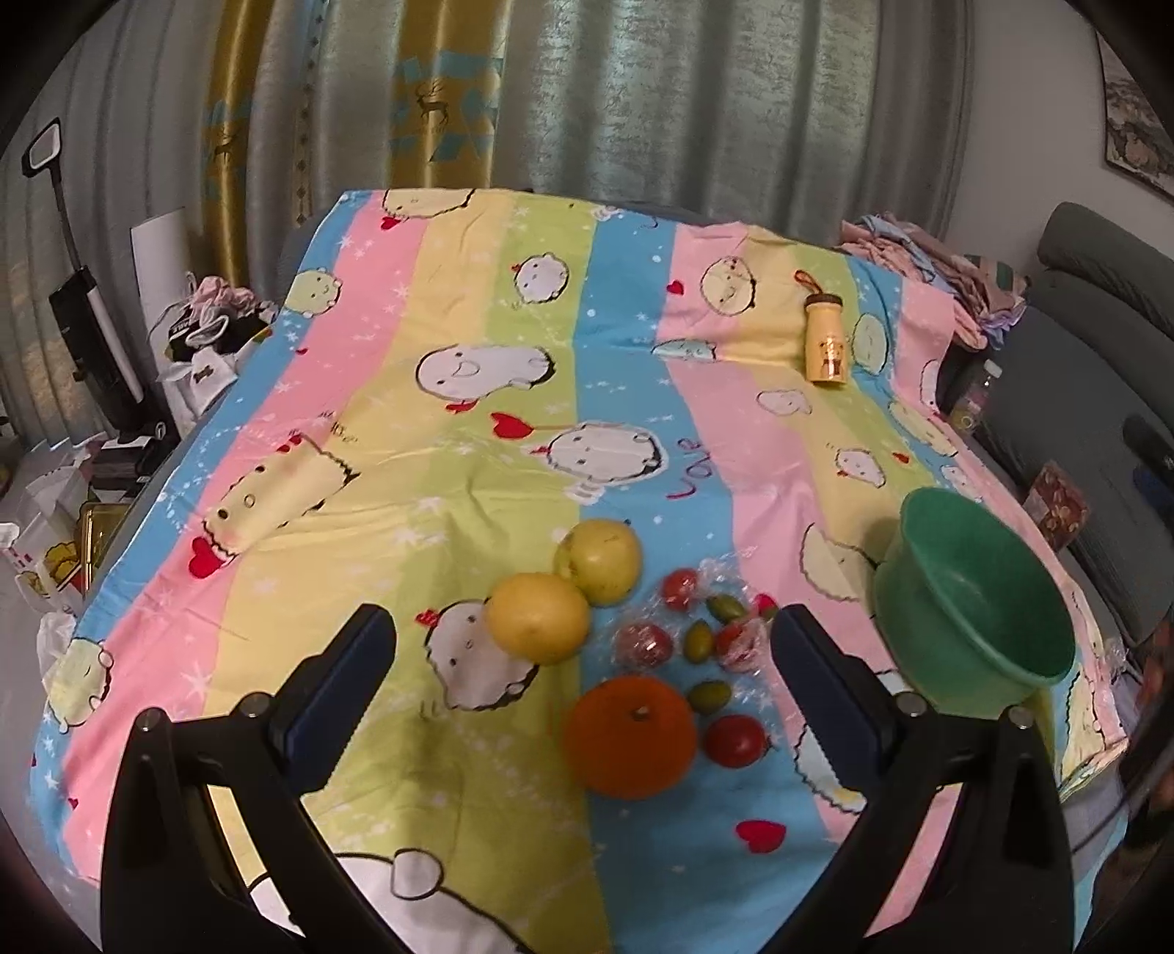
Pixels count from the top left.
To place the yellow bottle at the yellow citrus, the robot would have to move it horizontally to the left in the image.
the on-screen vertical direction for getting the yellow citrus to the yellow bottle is up
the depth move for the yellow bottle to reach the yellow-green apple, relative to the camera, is closer
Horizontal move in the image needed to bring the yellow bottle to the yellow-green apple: left.
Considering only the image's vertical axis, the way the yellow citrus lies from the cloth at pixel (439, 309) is down.
